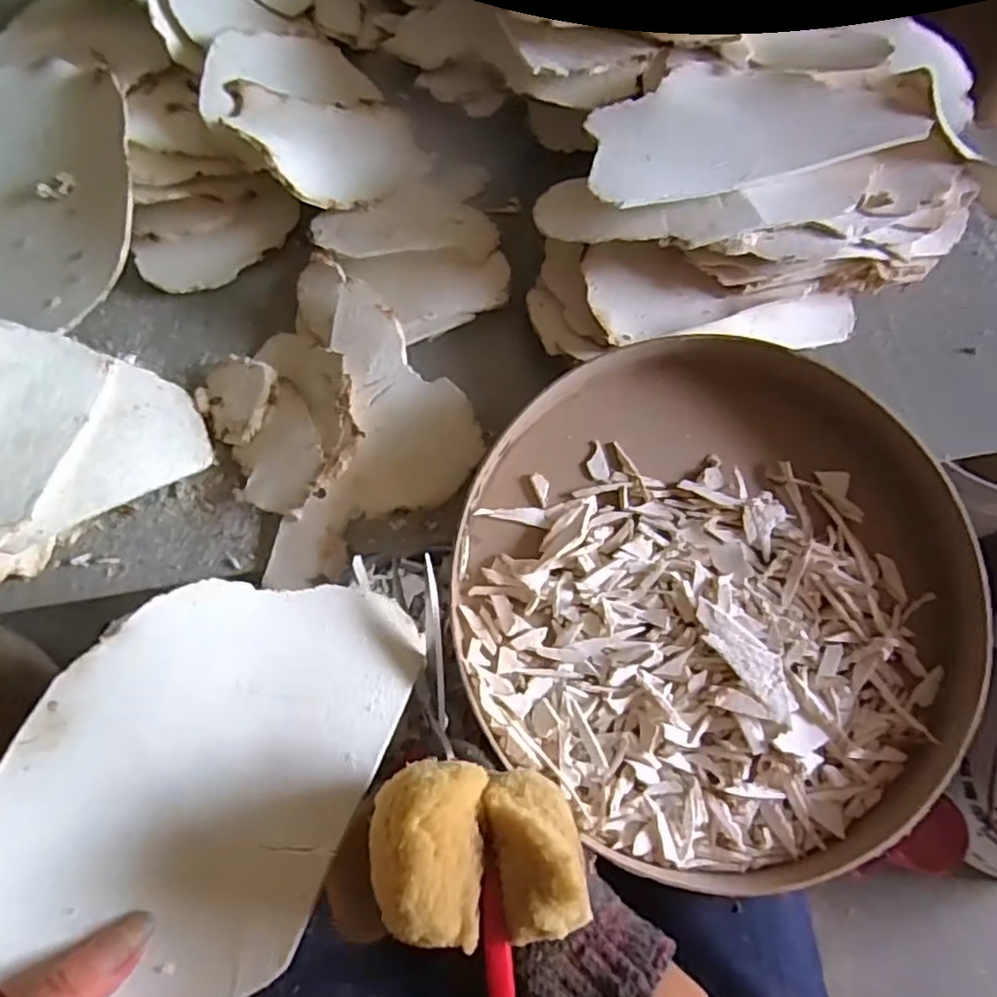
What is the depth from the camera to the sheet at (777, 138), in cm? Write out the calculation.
Edges: (602, 200), (919, 115)
Physical size across the line of sight ~ 20.7 cm
Apparent size = sqrt((919 - 602)**2 + (200 - 115)**2) = 328 px
Focal length ~ 670 px
Depth = focal length * physical size / apparent size = 670 * 20.7 / 328 = 42.3 cm
